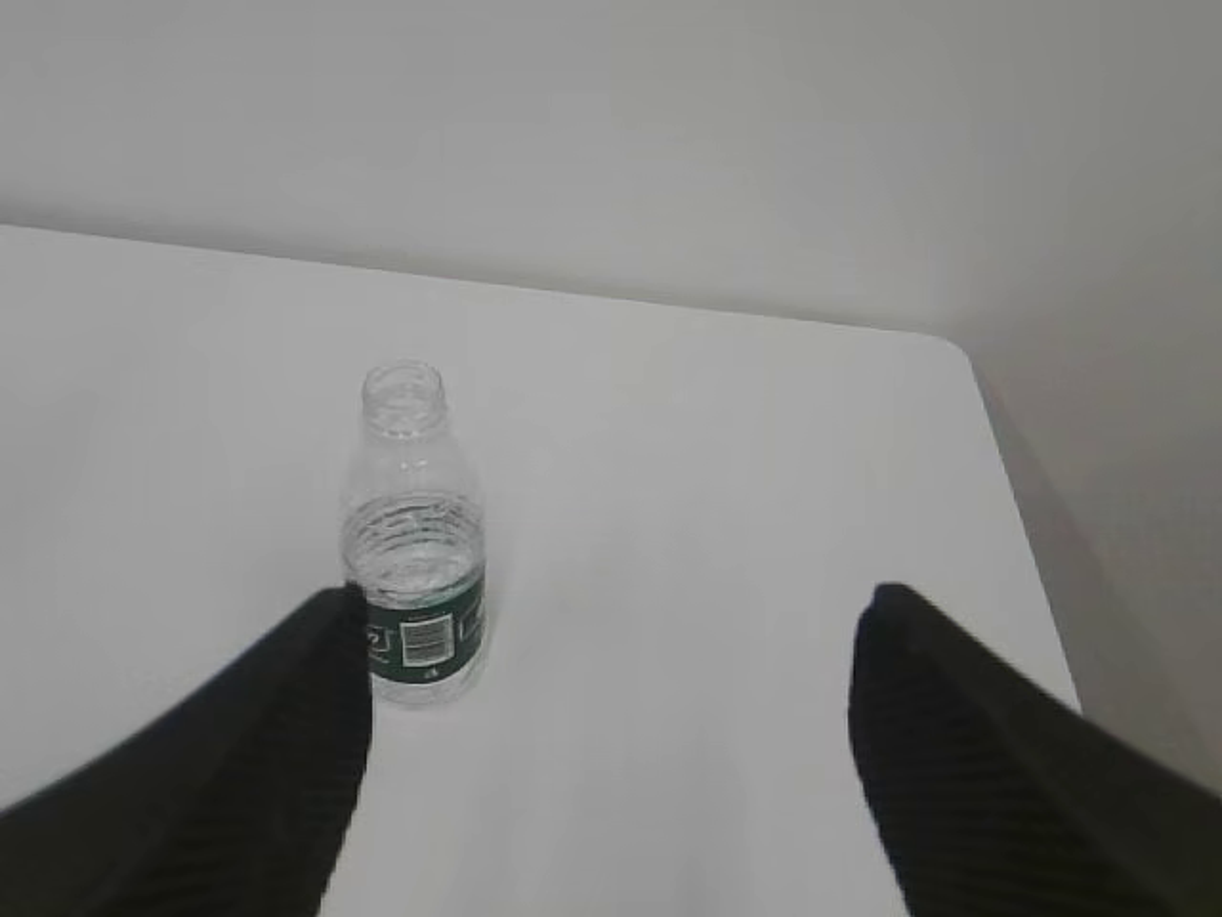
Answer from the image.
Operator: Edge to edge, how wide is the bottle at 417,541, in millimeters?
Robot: It measures about 58 mm.
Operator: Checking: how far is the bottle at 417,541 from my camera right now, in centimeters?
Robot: The camera is 36.9 cm from the bottle at 417,541.
